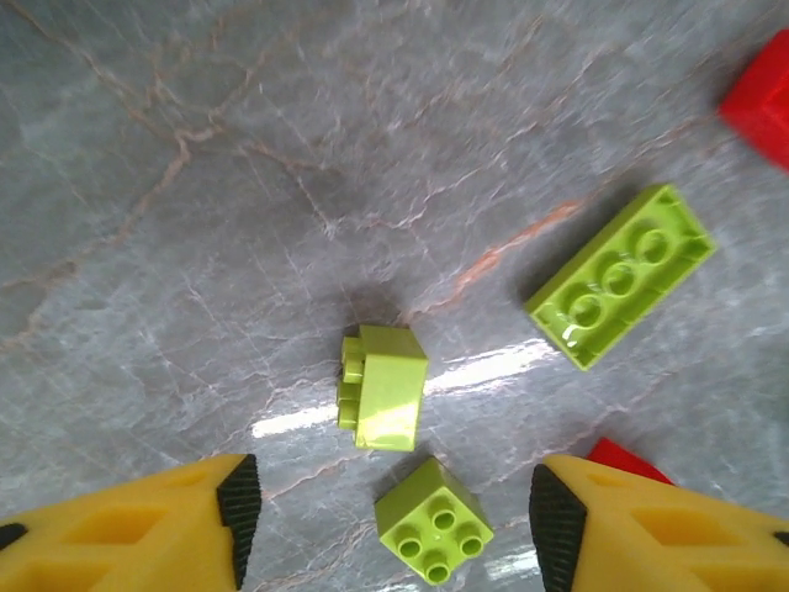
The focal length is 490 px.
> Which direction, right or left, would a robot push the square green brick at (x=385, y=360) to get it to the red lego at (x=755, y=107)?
right
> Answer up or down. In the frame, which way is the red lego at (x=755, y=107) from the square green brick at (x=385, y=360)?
up
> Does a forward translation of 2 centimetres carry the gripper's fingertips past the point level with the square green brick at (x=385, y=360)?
no
